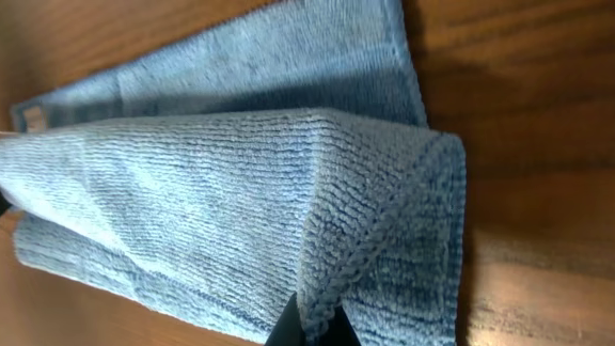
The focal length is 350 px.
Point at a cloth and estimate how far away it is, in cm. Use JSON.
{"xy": [207, 214], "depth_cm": 13.3}
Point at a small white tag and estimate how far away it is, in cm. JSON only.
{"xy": [31, 115], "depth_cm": 23.5}
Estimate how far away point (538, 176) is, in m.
0.089
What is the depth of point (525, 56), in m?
0.085
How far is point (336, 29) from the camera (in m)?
0.107
